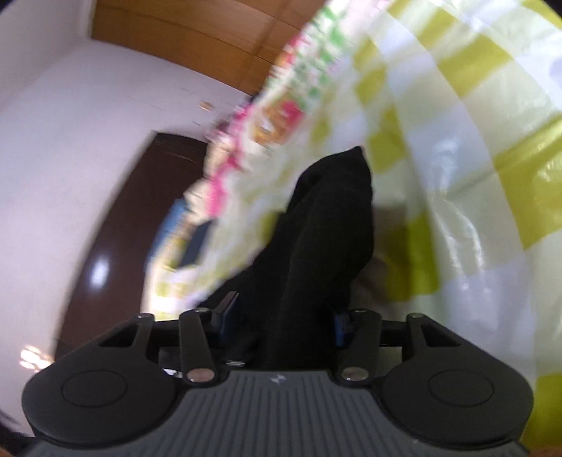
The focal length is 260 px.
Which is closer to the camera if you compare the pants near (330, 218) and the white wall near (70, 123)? the pants
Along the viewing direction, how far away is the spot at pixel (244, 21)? 156.6 cm
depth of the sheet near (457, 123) 12.7 cm
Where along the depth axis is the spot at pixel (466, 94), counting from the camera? 12.1 cm
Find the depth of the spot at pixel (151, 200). 131.6 cm
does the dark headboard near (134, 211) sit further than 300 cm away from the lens no
